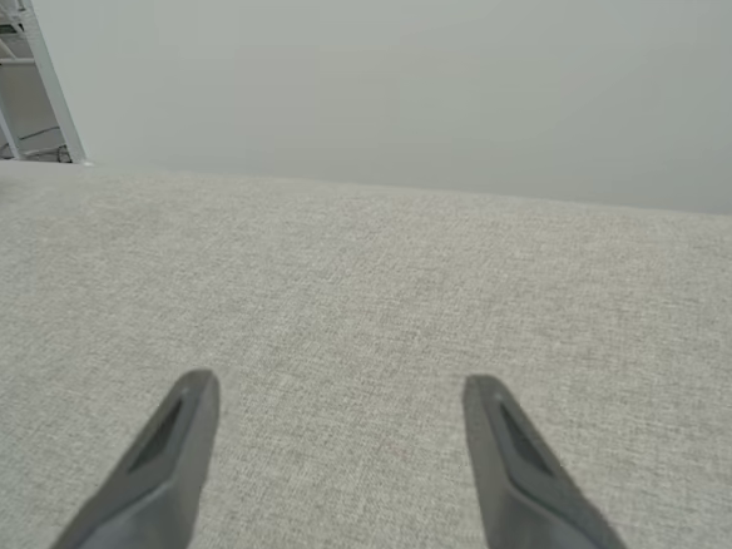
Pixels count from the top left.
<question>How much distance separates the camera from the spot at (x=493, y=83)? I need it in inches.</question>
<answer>The depth is 21.5 in.</answer>
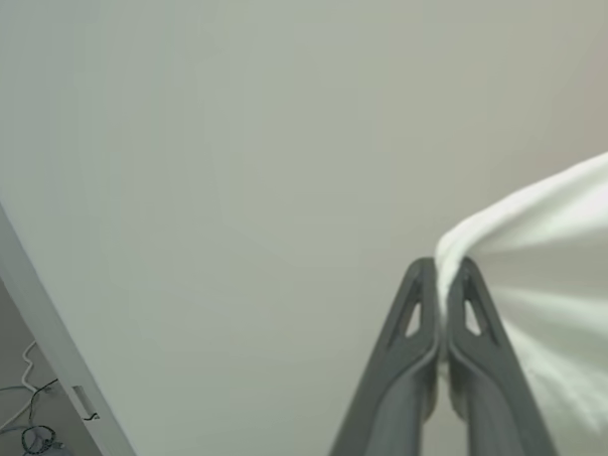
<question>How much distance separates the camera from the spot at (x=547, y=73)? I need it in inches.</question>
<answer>The depth is 10.2 in.</answer>
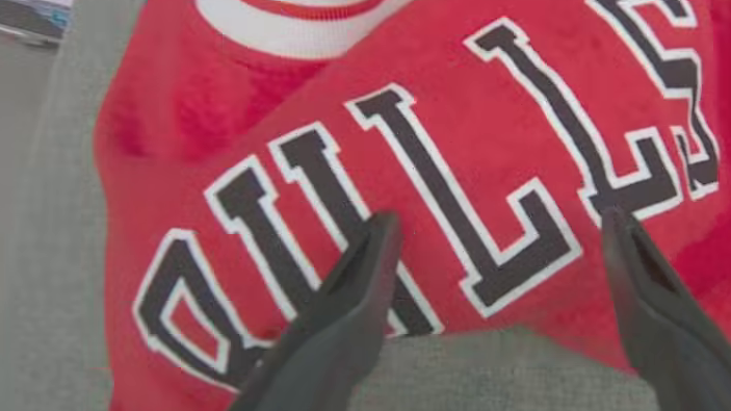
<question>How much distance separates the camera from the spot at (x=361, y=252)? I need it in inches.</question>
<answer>The depth is 3.8 in.</answer>
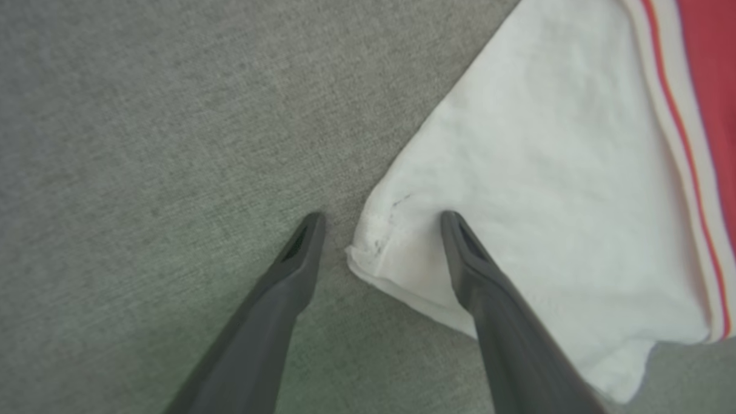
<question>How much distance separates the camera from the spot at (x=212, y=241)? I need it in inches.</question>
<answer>The depth is 3.5 in.</answer>
